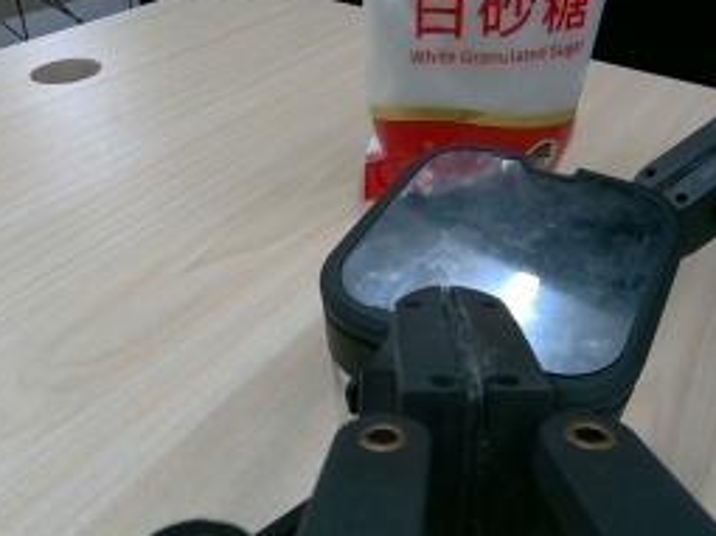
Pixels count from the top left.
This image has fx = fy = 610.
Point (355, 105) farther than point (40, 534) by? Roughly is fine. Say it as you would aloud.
twenty-three centimetres

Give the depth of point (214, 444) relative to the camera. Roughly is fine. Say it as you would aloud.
twenty-one centimetres

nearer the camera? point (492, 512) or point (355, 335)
point (492, 512)

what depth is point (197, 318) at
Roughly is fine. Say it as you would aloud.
twenty-six centimetres

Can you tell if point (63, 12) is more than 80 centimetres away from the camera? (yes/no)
yes

